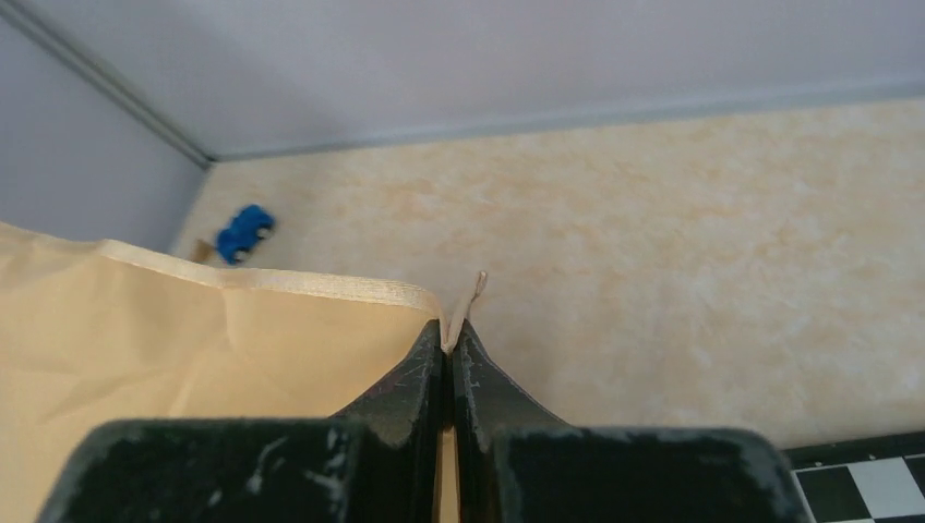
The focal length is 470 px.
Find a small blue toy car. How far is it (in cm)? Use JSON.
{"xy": [249, 229], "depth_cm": 70.3}
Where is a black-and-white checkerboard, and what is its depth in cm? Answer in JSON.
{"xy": [865, 490], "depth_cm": 33.9}
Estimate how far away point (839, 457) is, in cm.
35.3
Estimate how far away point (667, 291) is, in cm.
47.5
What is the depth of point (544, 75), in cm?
58.1
